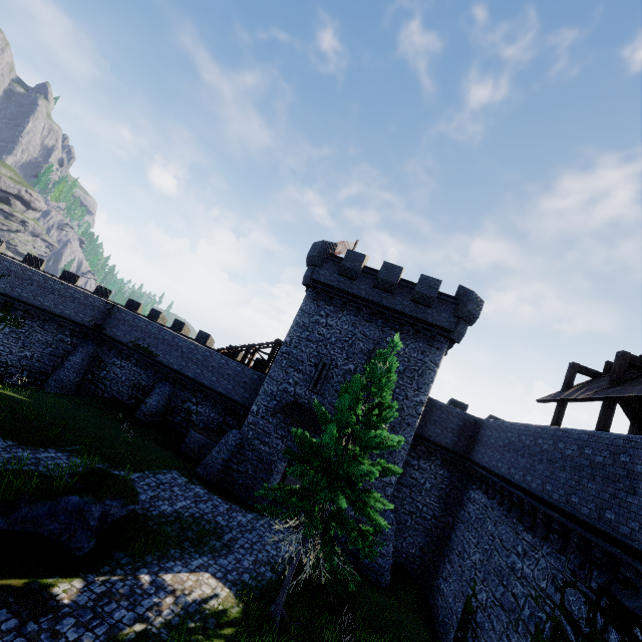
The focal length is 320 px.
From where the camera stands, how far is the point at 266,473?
1956 cm

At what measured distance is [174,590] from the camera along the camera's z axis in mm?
10336

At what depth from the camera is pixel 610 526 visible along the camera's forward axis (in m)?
8.02

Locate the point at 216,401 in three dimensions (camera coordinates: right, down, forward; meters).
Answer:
(-8.12, 6.25, 24.86)

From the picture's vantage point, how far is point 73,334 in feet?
89.7

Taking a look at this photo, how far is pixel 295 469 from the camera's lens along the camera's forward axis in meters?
10.4

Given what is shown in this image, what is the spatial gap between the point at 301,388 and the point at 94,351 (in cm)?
1959

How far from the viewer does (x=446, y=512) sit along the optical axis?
789 inches

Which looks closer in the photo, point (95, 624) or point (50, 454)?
point (95, 624)

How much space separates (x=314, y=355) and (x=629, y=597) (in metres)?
16.2

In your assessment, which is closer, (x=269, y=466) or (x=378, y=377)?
(x=378, y=377)

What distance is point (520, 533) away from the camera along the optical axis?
1248cm

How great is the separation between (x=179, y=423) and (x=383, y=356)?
64.2 ft

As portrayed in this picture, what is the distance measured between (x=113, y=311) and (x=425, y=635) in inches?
1201

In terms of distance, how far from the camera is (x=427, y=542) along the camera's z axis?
19.9 metres

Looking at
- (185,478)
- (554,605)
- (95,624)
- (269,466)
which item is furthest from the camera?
(269,466)

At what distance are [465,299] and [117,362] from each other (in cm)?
2762

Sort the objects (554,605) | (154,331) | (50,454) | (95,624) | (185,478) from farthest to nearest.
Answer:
(154,331), (185,478), (50,454), (554,605), (95,624)

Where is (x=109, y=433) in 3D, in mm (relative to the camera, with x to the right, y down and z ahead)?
(-12642, 6757, 19219)

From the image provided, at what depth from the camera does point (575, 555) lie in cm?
923

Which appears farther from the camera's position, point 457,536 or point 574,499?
point 457,536

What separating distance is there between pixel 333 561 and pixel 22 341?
2928 cm

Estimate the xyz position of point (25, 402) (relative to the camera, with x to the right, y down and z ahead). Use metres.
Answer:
(-16.85, 4.66, 18.31)
